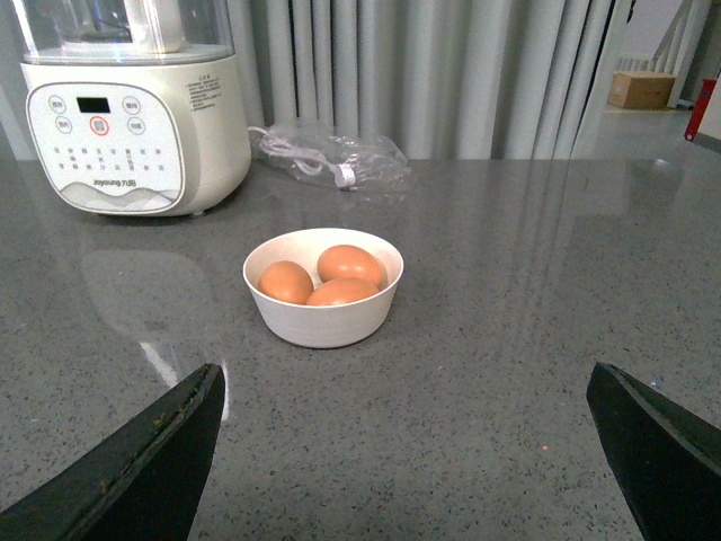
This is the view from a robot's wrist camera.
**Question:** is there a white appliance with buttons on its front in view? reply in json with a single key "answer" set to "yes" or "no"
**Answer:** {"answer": "yes"}

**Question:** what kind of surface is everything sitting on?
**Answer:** a dark grey speckled countertop

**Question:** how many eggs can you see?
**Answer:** there are three eggs.

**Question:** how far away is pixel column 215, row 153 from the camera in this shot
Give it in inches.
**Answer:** 19.2 inches

